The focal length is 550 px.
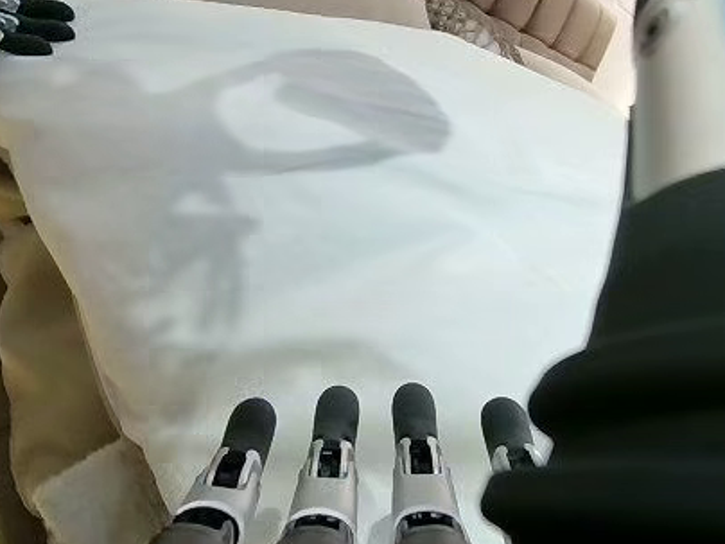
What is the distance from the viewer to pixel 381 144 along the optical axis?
1.135 ft

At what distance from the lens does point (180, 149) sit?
12.21 inches

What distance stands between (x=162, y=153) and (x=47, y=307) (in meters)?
0.19

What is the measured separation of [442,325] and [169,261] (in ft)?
0.45

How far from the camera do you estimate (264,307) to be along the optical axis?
25.3cm

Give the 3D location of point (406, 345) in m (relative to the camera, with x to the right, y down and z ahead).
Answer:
(0.019, 0.032, 0.236)

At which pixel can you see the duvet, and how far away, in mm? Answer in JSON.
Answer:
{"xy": [343, 189], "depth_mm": 306}

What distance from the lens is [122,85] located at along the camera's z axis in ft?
1.14

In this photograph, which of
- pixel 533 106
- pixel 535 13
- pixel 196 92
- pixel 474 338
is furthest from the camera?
pixel 535 13

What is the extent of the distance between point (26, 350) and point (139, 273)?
0.608ft

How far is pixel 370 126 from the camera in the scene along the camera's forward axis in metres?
0.36

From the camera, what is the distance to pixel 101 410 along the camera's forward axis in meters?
0.37

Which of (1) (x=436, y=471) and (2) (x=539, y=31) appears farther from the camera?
(2) (x=539, y=31)

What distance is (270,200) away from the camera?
0.29 m

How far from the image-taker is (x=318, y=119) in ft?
1.16

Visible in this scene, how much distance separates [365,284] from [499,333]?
66 mm

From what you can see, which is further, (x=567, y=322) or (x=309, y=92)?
(x=309, y=92)

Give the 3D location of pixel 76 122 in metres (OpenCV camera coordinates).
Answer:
(-0.165, -0.086, 0.323)
